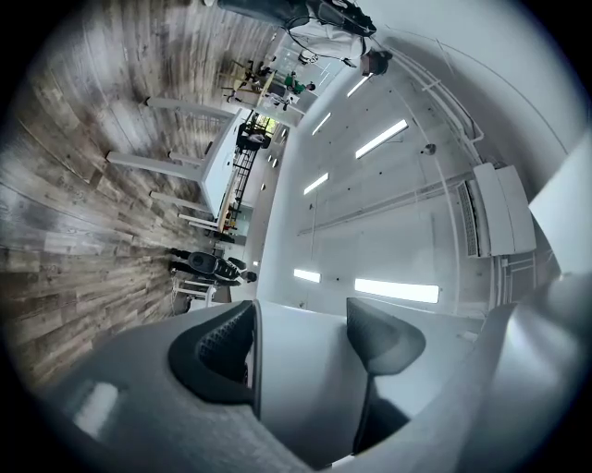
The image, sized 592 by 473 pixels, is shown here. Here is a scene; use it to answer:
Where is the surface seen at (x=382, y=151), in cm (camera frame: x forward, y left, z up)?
(273.4, -203.6, 198.8)

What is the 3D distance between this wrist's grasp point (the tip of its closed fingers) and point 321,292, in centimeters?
354.7

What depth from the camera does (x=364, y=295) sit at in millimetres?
2255

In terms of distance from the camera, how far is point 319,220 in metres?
4.405

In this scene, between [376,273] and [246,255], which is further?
[246,255]

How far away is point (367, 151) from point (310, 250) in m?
3.049

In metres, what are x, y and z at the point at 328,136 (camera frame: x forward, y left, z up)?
(5.288, -1.387, 4.288)

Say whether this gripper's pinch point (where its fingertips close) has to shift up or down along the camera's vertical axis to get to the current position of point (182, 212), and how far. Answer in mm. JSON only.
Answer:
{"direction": "up", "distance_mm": 429}

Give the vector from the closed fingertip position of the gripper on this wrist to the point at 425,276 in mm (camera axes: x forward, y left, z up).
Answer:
(1387, -1774, -542)

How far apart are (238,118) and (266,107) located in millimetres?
7098

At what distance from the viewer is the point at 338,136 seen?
4688 millimetres

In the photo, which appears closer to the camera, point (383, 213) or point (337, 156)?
point (383, 213)

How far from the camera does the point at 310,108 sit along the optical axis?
15.240 ft

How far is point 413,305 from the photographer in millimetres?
1511

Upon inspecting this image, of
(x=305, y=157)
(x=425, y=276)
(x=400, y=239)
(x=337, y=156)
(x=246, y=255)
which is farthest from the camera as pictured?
(x=246, y=255)

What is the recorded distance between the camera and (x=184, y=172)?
1.803ft

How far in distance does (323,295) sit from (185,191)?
3.528 meters

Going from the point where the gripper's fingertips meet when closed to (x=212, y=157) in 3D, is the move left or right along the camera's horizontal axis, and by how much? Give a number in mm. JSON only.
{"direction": "left", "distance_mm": 430}

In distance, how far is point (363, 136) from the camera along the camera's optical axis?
3.444m

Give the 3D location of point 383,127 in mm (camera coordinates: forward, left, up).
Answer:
(2781, -2260, 2791)

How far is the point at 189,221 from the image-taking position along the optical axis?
2.398 metres

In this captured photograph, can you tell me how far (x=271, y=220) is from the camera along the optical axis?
4.779 m

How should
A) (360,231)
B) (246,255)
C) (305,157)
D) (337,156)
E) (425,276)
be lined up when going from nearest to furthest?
(425,276) < (360,231) < (337,156) < (305,157) < (246,255)

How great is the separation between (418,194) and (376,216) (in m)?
0.887

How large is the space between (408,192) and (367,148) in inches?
42.42

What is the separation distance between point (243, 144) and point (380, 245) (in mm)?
3633

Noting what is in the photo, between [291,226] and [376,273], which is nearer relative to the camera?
[376,273]
